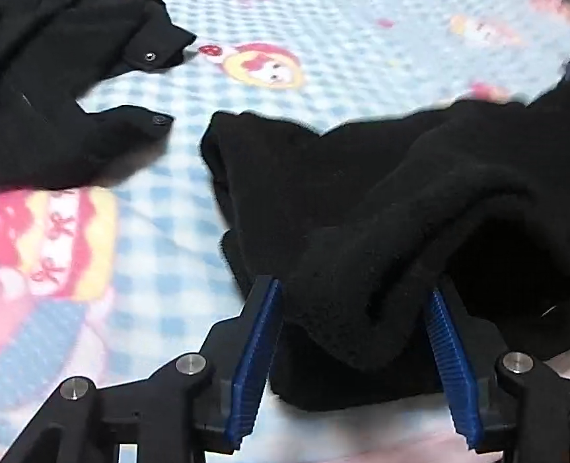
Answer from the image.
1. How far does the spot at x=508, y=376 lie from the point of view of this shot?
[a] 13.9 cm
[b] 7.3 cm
b
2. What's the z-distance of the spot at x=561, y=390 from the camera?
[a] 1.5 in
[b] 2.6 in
b
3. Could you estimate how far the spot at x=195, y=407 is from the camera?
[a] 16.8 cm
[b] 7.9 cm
b
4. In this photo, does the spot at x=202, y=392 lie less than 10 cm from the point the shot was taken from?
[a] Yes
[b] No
a
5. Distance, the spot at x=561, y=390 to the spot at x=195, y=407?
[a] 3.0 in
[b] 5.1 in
a
